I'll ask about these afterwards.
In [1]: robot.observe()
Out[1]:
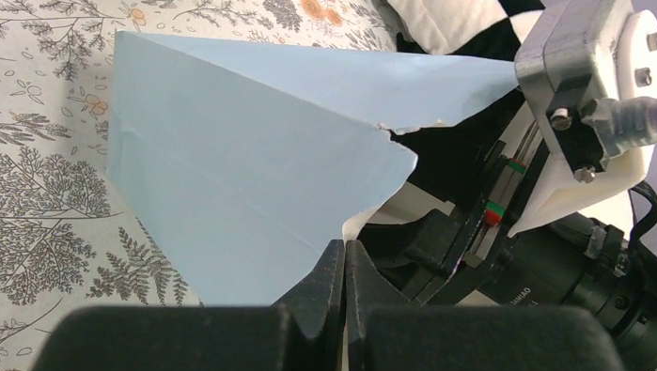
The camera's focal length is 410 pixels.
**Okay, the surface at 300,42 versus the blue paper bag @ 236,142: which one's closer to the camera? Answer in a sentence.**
The blue paper bag @ 236,142 is in front.

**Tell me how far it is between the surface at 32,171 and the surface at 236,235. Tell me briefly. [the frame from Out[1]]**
Straight line: 7.4 in.

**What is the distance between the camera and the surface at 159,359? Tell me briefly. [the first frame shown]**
Estimated at 1.3 in.

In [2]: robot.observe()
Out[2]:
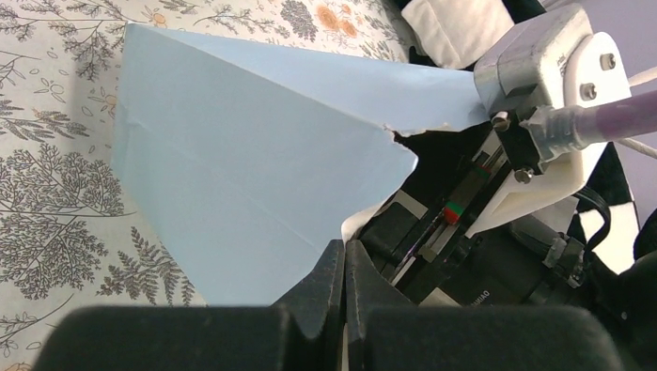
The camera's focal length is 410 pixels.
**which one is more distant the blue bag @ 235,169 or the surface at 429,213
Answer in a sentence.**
The blue bag @ 235,169 is deeper.

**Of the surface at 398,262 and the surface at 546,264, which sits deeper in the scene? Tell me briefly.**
the surface at 546,264

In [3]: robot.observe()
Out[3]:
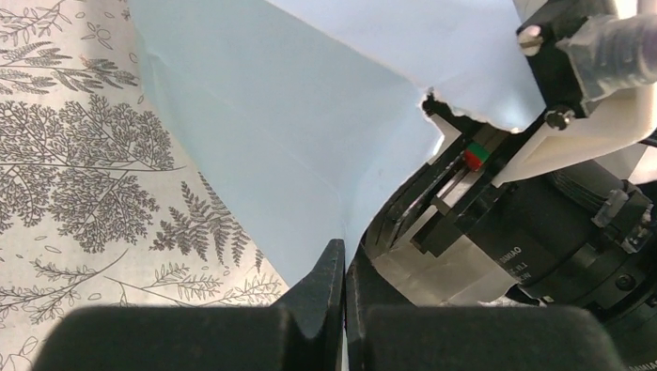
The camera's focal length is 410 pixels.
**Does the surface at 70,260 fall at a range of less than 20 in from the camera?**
Yes.

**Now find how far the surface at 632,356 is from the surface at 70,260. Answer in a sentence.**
I get 11.9 in.

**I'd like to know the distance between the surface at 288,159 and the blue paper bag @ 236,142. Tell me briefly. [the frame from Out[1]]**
roughly 1.4 in

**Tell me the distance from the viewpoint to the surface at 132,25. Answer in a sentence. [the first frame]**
It's about 15.1 in away.

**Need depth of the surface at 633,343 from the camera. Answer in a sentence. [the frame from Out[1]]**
It's roughly 6.0 in from the lens.

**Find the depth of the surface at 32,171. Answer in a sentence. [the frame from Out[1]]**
It's about 11.6 in away.

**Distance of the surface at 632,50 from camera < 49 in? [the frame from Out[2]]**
Yes.

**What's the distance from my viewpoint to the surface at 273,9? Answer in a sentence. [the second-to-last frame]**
It's 20.1 in away.

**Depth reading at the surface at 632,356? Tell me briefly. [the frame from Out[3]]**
Close to 5.3 in.

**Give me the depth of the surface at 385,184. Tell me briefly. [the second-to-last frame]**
Close to 5.6 in.

